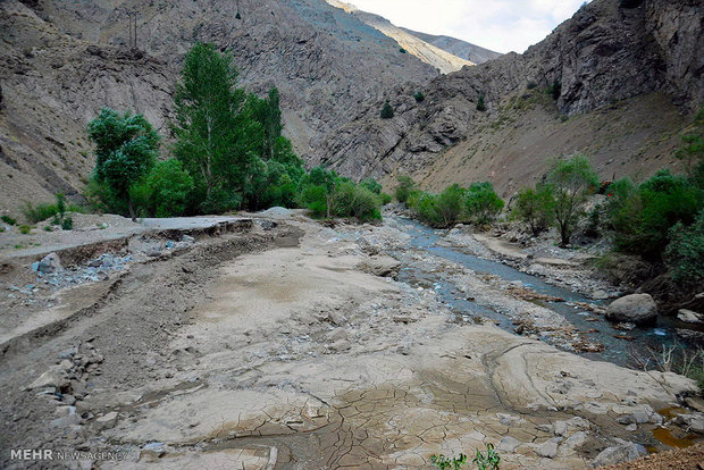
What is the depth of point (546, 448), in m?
4.27
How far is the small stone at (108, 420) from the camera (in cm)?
475.8
